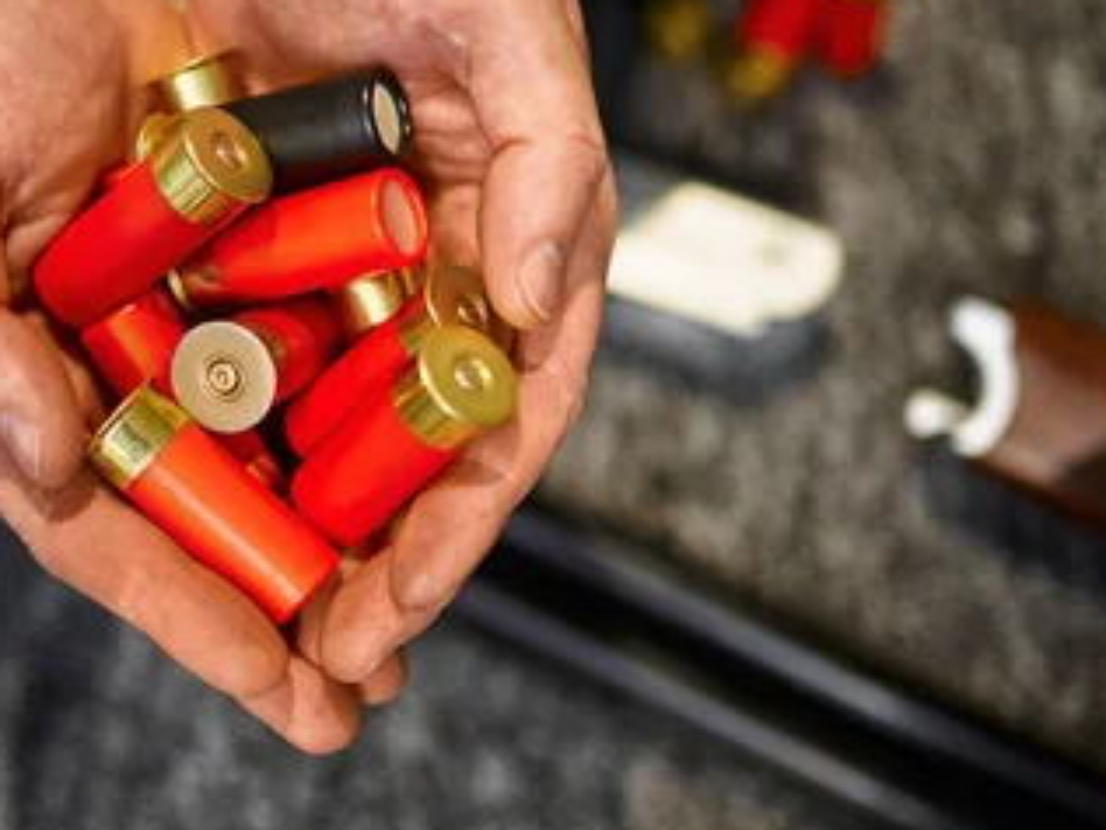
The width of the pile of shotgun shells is 112 mm.
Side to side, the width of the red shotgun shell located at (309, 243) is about 19 mm.
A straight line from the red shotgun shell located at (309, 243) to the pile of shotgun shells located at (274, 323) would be 24 mm long.
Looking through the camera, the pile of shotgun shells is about 480 mm away.
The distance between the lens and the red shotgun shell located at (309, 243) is 464 mm.
